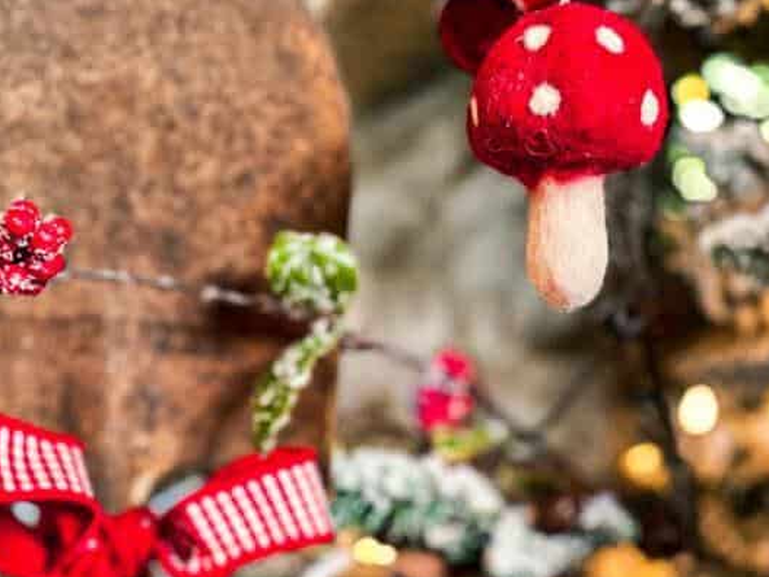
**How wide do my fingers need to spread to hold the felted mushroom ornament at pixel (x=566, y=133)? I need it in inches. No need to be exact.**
2 inches

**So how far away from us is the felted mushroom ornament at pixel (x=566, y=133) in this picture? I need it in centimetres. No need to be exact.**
41 centimetres

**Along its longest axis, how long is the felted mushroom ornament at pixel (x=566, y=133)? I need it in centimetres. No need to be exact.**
8 centimetres

